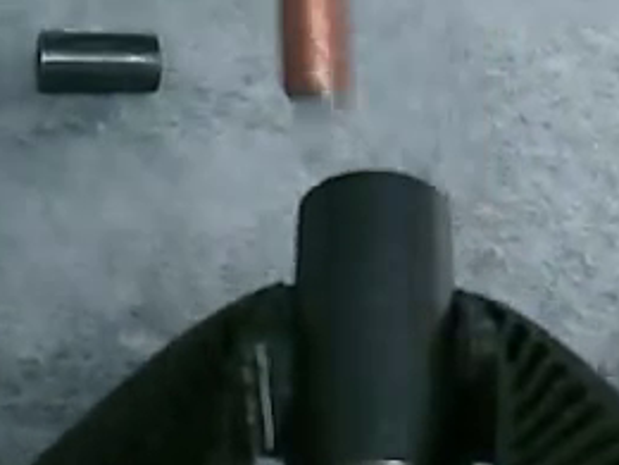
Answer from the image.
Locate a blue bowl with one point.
Not visible.
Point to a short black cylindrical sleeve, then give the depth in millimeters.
<365, 239>, 130 mm
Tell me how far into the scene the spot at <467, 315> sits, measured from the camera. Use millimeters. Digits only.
129
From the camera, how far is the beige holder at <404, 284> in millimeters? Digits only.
Can't see any beige holder.
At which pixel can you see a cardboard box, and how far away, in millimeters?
No cardboard box in this image.
